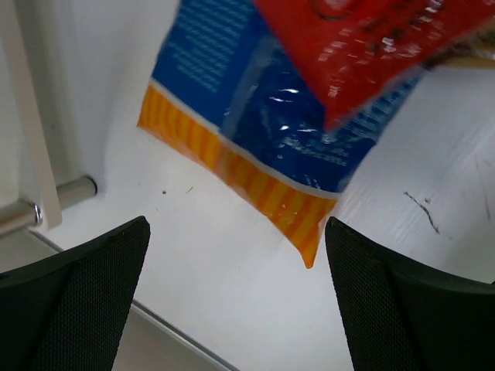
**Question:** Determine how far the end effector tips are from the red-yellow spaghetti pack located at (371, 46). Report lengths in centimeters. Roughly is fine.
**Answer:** I'd put it at 10 centimeters.

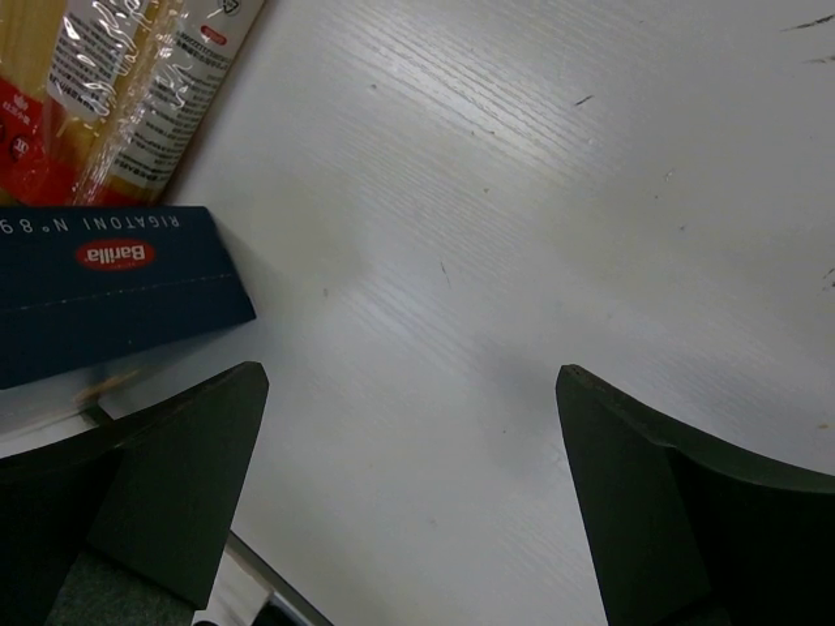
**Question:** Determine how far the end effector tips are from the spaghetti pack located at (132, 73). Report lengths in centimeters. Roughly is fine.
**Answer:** I'd put it at 23 centimeters.

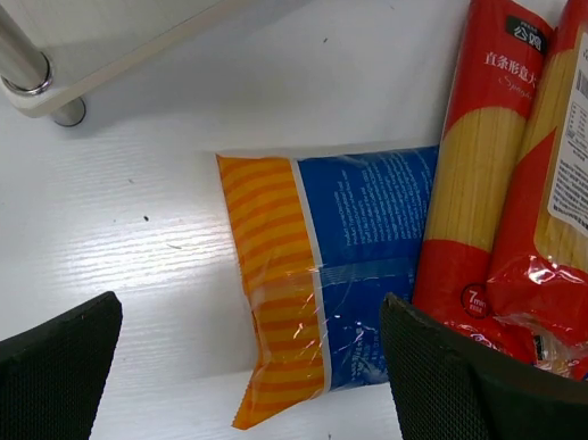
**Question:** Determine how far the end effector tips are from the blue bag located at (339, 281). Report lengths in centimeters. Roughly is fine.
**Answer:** I'd put it at 13 centimeters.

